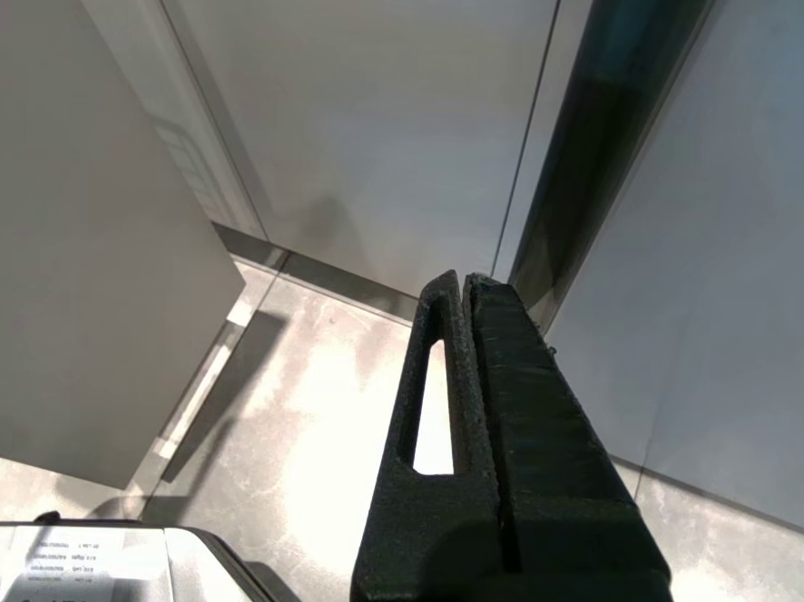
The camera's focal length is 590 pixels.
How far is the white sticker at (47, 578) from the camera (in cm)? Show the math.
Actual size: about 9.8 cm
Endpoints: (2, 577), (115, 580)
Size in pixels = sqrt((115 - 2)^2 + (580 - 577)^2) = 113 px
Distance = focal length * actual size / size in pixels = 590 * 9.8 / 113 = 51.2 cm
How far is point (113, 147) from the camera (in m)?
0.472
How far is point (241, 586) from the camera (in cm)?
51.6
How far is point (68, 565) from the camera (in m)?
0.512
